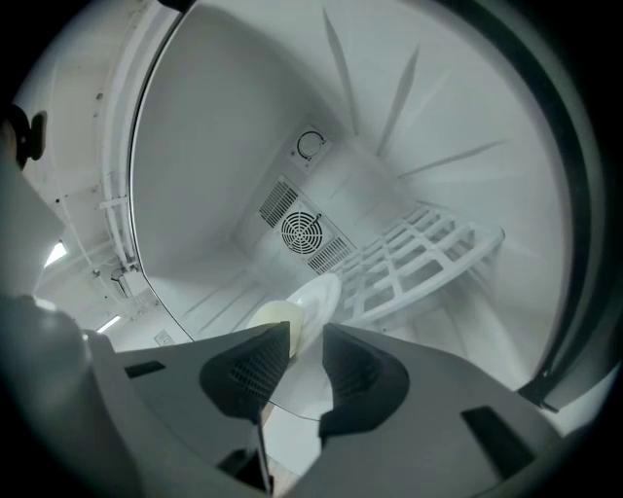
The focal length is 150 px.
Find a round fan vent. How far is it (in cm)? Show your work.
Pixel: (299, 232)
Endpoints: (301, 211), (301, 254)
Span in pixels = 254 − 211 = 43 px
Physical span ≈ 8.1 cm
Depth = focal length × physical span ÷ span in pixels = 150 × 8.1 ÷ 43 = 28.3 cm
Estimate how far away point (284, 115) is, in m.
0.16
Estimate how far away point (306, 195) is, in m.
0.24
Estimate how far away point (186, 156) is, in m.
0.12
